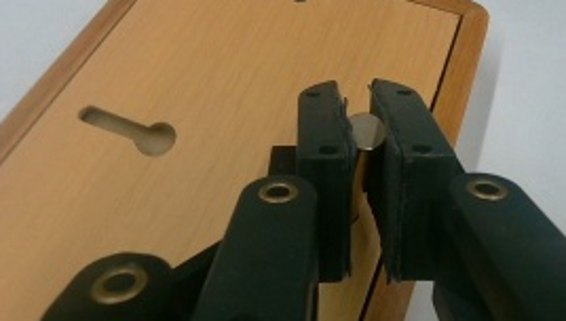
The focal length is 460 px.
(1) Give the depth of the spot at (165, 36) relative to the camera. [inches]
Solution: Roughly 6.0 inches.
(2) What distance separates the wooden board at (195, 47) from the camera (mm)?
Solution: Roughly 148 millimetres.
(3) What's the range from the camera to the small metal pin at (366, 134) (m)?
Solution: Roughly 0.092 metres.
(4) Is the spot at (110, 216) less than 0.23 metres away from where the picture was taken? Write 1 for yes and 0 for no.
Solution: 1
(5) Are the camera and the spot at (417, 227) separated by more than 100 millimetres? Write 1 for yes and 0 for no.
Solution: 0
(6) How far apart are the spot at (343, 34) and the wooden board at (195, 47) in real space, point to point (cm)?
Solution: Roughly 4.8 centimetres.
